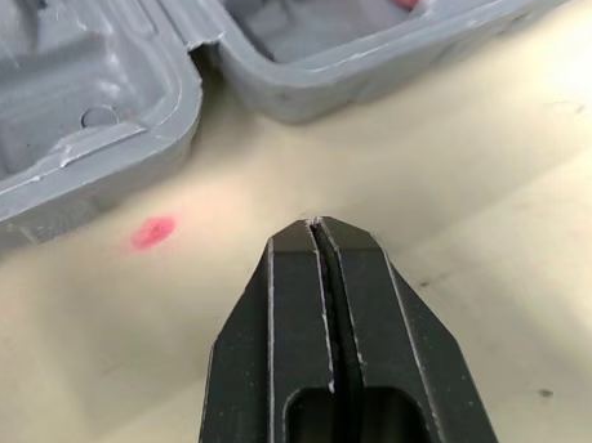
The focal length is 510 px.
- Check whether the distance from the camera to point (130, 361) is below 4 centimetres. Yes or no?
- No
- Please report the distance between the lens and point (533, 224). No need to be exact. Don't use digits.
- Twelve centimetres
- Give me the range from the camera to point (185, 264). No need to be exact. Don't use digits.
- Ten centimetres
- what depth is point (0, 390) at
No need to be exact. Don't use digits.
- Nine centimetres
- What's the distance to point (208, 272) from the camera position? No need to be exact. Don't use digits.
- Ten centimetres
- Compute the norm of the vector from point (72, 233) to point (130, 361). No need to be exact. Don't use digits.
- Three centimetres
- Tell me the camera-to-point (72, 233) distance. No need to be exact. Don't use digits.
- Ten centimetres
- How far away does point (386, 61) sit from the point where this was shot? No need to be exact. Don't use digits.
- Eleven centimetres
